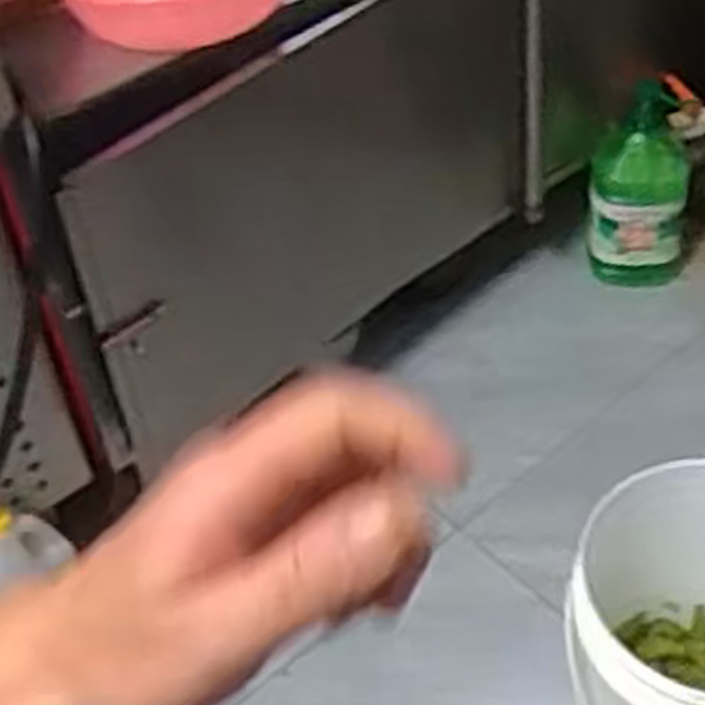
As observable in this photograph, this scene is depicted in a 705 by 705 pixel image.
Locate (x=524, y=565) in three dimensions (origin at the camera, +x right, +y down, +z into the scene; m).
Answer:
(0.247, 0.305, 1.790)

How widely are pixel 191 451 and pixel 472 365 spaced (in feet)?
5.654

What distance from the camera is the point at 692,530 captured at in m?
1.488

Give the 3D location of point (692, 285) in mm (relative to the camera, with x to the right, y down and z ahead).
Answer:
(628, -124, 2256)

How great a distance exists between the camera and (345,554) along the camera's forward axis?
34.6 cm

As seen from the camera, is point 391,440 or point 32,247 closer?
point 391,440

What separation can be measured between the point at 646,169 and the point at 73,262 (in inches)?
39.51

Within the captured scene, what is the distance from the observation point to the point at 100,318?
1.515 metres

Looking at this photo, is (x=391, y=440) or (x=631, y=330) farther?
(x=631, y=330)

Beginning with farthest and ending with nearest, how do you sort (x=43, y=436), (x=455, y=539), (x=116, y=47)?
(x=455, y=539) → (x=43, y=436) → (x=116, y=47)

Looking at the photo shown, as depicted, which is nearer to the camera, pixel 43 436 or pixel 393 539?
pixel 393 539

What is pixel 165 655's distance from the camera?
1.133ft

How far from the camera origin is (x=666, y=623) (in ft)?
5.198

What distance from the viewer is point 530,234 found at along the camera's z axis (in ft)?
7.551

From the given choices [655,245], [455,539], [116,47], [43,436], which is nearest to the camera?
[116,47]

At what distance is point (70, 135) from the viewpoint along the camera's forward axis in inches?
59.83

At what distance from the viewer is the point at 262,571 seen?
0.344 m

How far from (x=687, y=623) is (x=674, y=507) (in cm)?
19.3

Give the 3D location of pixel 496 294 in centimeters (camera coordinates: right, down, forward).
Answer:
(26.5, -10.7, 225.9)

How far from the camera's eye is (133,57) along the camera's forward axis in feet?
4.814

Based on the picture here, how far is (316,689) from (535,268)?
0.929m

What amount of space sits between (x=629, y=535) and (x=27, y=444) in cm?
78.6

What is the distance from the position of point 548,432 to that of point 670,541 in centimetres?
42.3
